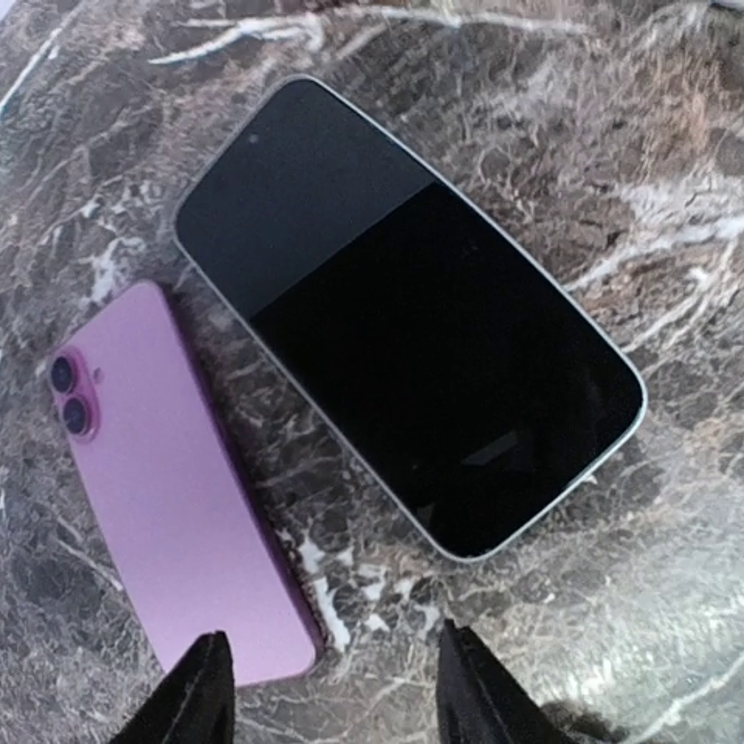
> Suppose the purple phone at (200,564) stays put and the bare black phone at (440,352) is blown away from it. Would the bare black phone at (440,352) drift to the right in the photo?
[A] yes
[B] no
A
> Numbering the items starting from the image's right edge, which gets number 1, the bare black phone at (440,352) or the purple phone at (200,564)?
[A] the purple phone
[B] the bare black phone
B
